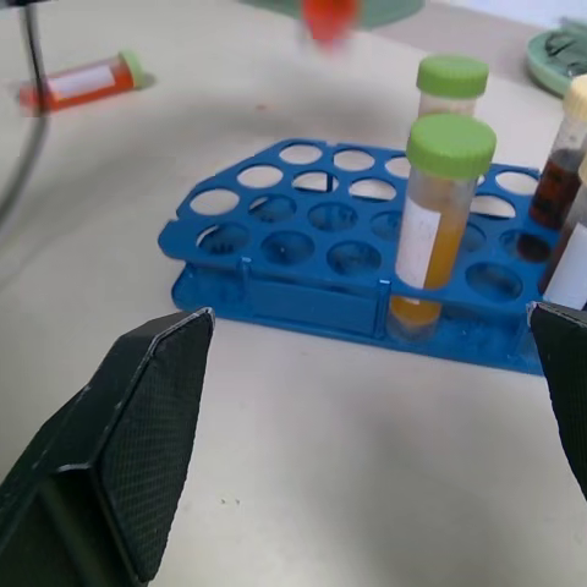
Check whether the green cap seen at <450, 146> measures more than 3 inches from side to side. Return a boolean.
false
